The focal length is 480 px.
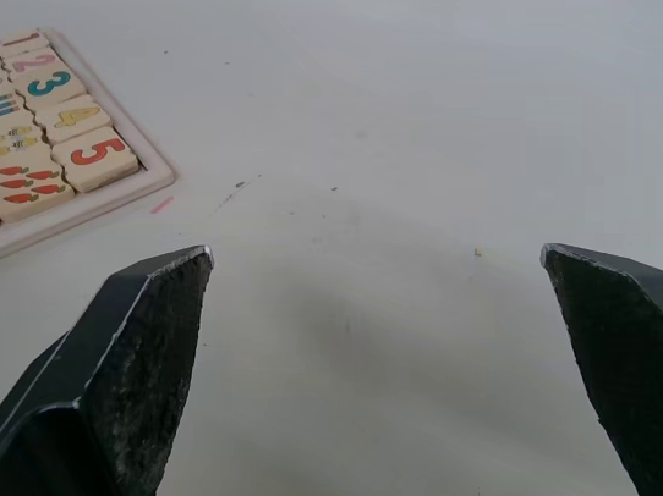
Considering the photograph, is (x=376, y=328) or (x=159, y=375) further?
(x=376, y=328)

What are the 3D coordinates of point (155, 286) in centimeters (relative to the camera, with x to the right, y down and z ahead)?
(-2.7, 0.6, 7.5)

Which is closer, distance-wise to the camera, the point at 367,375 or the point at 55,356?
the point at 55,356

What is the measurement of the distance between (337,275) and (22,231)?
0.119 metres

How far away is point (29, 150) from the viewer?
0.685ft

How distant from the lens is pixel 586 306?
8.6cm

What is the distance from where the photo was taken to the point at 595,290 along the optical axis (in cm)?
8.3

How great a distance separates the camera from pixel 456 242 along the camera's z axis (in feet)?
0.555

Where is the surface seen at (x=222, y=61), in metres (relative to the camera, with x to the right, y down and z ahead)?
(-0.063, -0.106, 0.268)

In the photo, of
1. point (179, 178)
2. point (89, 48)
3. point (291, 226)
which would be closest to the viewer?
point (291, 226)

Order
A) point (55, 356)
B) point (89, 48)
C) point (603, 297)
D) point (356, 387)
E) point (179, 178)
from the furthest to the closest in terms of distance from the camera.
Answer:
point (89, 48), point (179, 178), point (356, 387), point (603, 297), point (55, 356)

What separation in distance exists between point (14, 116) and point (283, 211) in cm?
15.4

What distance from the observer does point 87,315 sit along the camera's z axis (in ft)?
0.217

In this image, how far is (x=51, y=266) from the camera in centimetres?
16.8

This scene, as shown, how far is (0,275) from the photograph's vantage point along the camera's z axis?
0.164 meters

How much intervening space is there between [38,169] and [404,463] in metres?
0.185

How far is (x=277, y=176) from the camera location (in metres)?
0.198

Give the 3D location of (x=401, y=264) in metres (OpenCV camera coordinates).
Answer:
(0.024, 0.006, 0.163)

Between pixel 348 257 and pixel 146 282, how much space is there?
0.330 ft

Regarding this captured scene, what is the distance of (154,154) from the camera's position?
8.20 inches

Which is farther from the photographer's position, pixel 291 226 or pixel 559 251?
pixel 291 226

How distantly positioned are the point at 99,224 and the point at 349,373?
0.115 meters

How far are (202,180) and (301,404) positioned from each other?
0.110 metres
